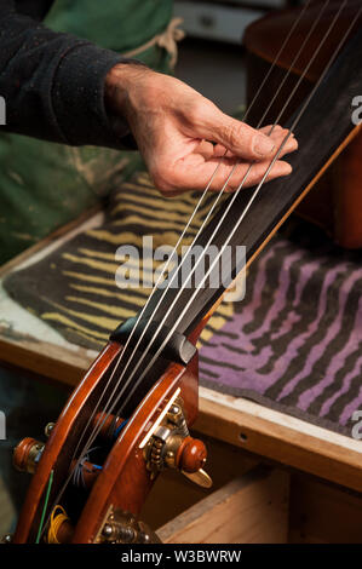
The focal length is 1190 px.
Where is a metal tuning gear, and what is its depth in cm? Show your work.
Location: (177, 448)
Edge pixels: (164, 418), (204, 487)
Span in the image = √((204 − 164)² + (487 − 418)²) = 80 px
Physical span ≈ 4.8 cm
Depth = focal length × physical span / span in the image = 1190 × 4.8 / 80 = 71.4 cm
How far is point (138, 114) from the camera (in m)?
0.874
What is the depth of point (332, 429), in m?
0.883
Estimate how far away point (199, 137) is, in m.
0.850
